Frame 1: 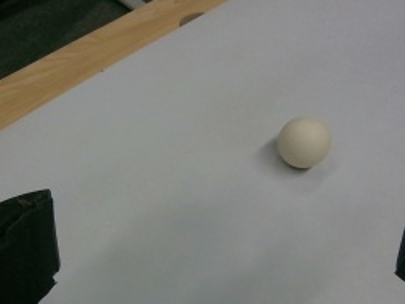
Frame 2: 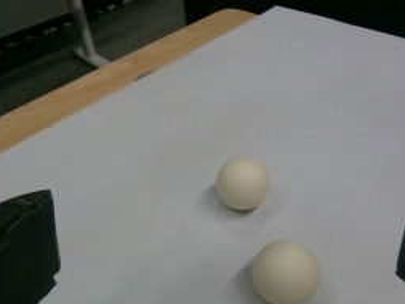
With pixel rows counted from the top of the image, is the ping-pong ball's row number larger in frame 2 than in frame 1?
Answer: yes
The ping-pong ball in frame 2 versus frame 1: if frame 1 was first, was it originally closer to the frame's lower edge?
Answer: no
